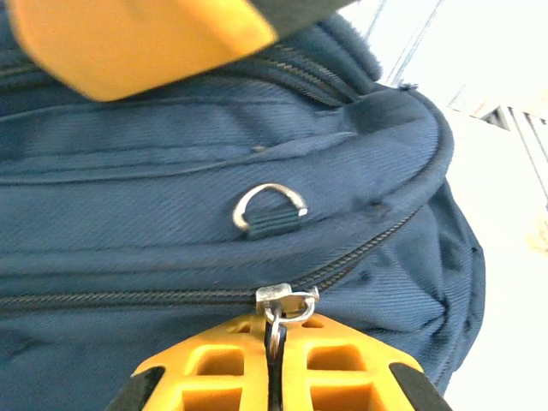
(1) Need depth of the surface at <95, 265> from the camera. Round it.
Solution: 7 centimetres
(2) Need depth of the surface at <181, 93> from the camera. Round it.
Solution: 7 centimetres
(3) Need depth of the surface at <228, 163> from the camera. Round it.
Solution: 7 centimetres
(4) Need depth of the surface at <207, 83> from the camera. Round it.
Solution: 7 centimetres
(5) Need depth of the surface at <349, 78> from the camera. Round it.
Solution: 8 centimetres
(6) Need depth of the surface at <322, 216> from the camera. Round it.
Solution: 7 centimetres
